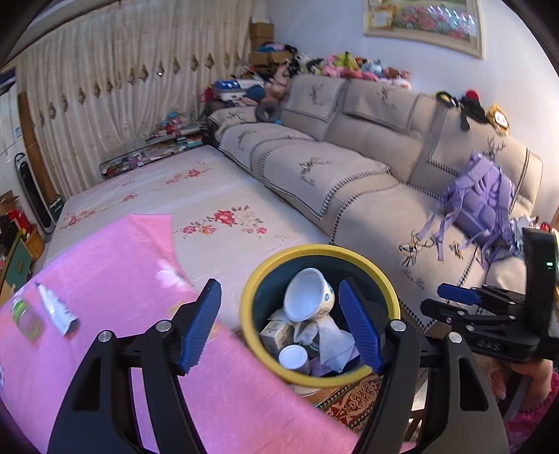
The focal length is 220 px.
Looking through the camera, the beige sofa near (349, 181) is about 36.9 in away.
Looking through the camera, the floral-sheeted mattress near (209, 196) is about 53.4 in away.
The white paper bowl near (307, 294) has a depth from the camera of 13.8 in.
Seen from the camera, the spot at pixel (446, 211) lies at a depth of 27.6 in.
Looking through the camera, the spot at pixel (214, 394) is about 6.0 in away.
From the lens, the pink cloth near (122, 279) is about 9.3 in away.
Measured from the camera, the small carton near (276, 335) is 12.6 in away.
